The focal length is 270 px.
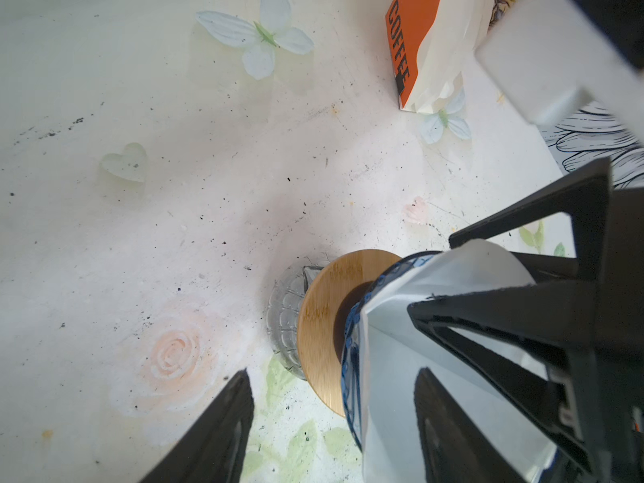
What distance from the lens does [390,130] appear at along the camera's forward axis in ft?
1.081

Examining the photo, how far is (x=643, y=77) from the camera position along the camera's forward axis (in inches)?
2.05

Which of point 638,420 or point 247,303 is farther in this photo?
point 247,303

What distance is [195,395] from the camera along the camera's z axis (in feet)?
0.782

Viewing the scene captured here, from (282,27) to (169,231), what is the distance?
241 millimetres

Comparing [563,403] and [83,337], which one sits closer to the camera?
[563,403]

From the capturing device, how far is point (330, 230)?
29.1 cm

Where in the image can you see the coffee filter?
[393, 322]

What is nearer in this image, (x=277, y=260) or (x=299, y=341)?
(x=299, y=341)

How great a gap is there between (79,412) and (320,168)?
0.905 feet

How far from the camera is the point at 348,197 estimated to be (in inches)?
11.87

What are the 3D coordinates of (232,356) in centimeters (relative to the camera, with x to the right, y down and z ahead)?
(-7.9, 9.6, 25.0)

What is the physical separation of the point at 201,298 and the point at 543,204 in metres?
0.253

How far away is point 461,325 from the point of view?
4.25 inches

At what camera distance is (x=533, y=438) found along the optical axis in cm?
12.3

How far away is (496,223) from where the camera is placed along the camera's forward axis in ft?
0.455

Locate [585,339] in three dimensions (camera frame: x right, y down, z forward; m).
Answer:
(0.066, 0.023, 0.065)

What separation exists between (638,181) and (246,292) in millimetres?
622
